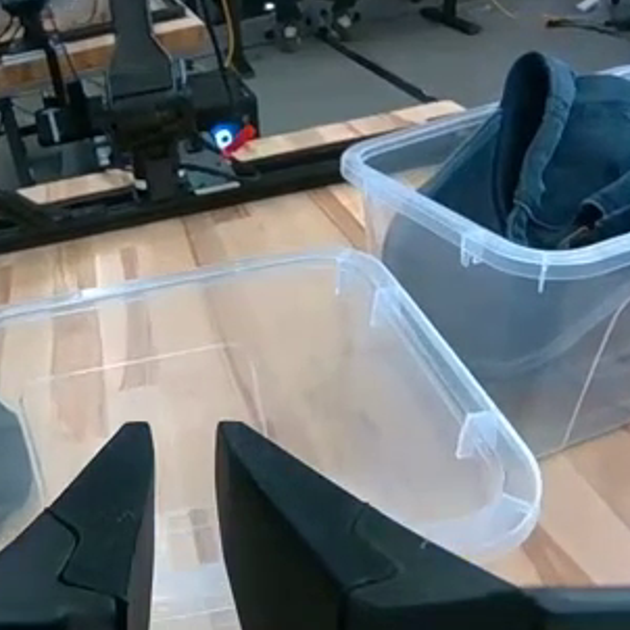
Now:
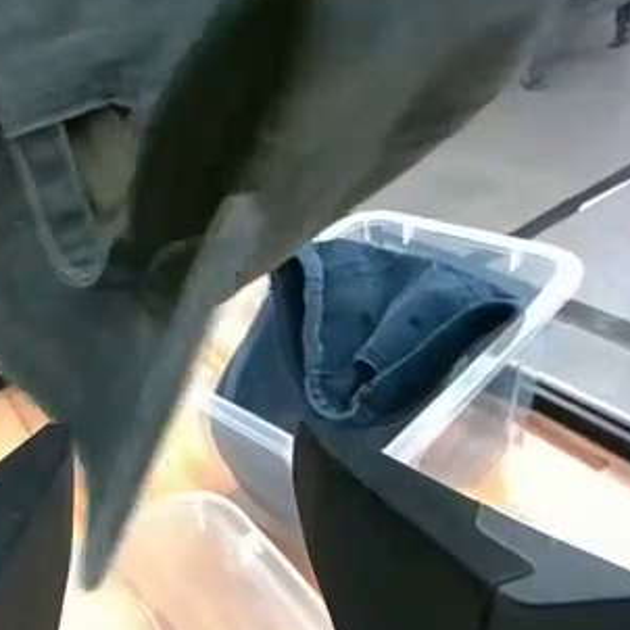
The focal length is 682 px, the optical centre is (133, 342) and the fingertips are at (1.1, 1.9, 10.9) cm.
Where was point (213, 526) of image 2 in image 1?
[350, 280]
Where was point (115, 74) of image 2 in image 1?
out of view
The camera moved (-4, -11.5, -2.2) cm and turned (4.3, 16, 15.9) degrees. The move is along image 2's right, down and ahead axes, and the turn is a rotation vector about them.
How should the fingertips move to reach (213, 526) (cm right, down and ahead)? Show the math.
Match in image 1: (350, 280)
Lens distortion: small
With the camera's turn undone = (350, 280) rotated by (-4.3, -16, -15.9) degrees = (137, 304)
Disparity in y = 304 − 526 = -222 px
Pixels from centre = 304 − 342 = -38 px
Depth = (focal length × move down − pixels from centre × move ahead) ÷ disparity = (682 × (-11.5) − (-38) × (-2.2)) ÷ (-222) = (-7843 − 83.6) ÷ (-222) = -7926.6 ÷ (-222) = 35.7 cm
Right of the camera = (x − centre x) × depth ÷ focal length = (213 − 133) × 35.7 ÷ 682 = 4.2 cm
Down from the camera = (y − centre y) × depth ÷ focal length = (526 − 342) × 35.7 ÷ 682 = 9.6 cm
From the fingertips = (right, down, depth) − fingertips = (4.2, 9.6, 35.7) − (1.1, 1.9, 10.9) = (3.1, 7.7, 24.8) cm
Would closing now pinch that exact spot? no
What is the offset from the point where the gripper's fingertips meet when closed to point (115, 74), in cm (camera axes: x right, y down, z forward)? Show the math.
Match in image 1: out of view, so can't triangulate
Depth by eye ≈ 19.0 cm
Right of the camera = (x − centre x) × depth ÷ focal length = (115 − 133) × 19.0 ÷ 682 = -0.5 cm
Down from the camera = (y − centre y) × depth ÷ focal length = (74 − 342) × 19.0 ÷ 682 = -7.5 cm
From the fingertips = (right, down, depth) − fingertips = (-0.5, -7.5, 19.0) − (1.1, 1.9, 10.9) = (-1.6, -9.4, 8.1) cm
Would closing now pinch that exact spot? no
